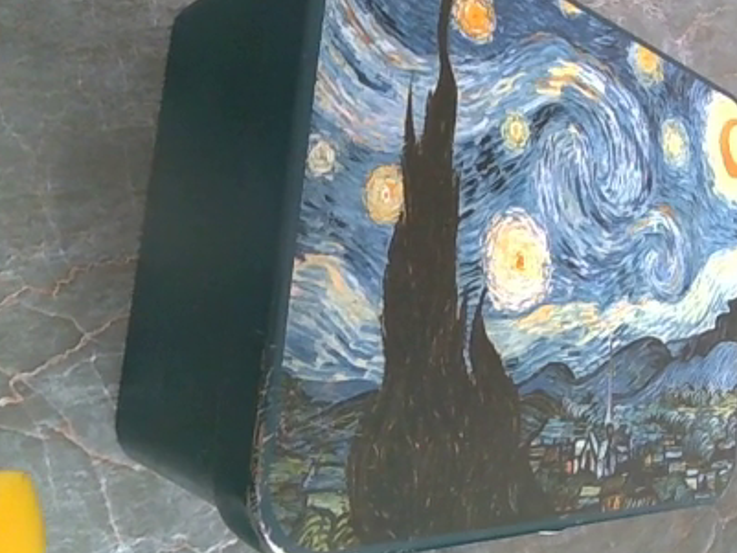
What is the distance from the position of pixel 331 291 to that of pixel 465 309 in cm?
3.4

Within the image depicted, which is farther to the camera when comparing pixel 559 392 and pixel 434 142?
pixel 559 392

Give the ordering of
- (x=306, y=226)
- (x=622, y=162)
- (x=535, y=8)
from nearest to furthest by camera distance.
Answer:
(x=306, y=226) → (x=535, y=8) → (x=622, y=162)

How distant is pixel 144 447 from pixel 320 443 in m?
0.059

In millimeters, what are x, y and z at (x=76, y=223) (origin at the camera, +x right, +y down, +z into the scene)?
(-70, -13, 175)

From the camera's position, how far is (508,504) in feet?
0.525

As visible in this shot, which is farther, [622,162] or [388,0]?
[622,162]

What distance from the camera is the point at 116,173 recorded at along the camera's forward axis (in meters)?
0.181

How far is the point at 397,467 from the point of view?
14.1 centimetres

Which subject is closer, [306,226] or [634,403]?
[306,226]

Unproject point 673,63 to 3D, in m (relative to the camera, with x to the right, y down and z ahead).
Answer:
(0.088, -0.062, 0.203)

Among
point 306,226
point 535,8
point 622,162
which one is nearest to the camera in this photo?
point 306,226

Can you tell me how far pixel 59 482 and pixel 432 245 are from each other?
0.106 metres

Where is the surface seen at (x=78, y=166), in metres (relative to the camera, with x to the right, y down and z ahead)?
(-0.070, -0.027, 0.175)

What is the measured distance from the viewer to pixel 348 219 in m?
0.133

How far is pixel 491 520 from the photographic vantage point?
157 millimetres

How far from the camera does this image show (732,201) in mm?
226

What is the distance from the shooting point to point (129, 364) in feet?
0.588

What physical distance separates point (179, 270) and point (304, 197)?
46 mm

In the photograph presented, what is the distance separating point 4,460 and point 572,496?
132mm

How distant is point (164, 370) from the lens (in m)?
0.159

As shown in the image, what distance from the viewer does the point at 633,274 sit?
19.0 cm

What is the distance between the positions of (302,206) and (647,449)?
0.410 ft
